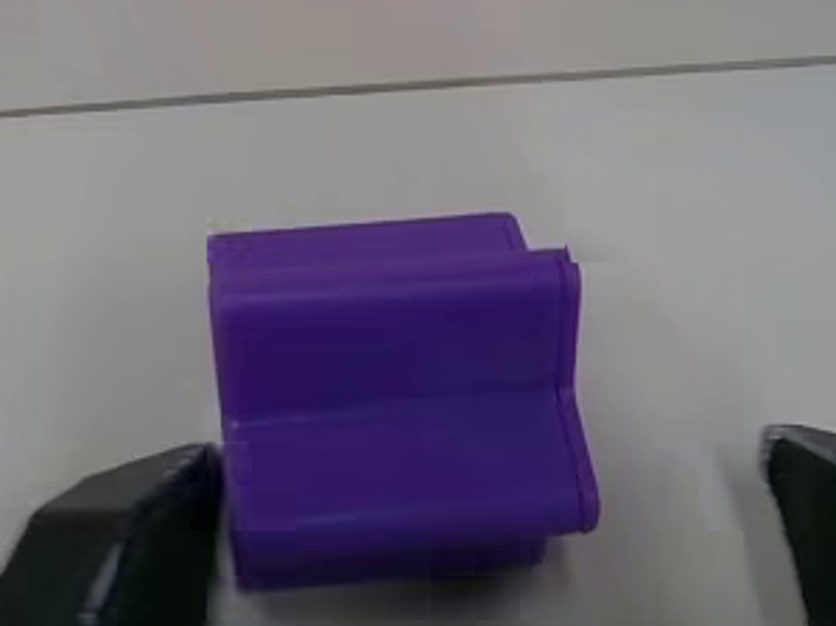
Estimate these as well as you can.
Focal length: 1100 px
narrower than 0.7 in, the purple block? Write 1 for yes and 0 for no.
0
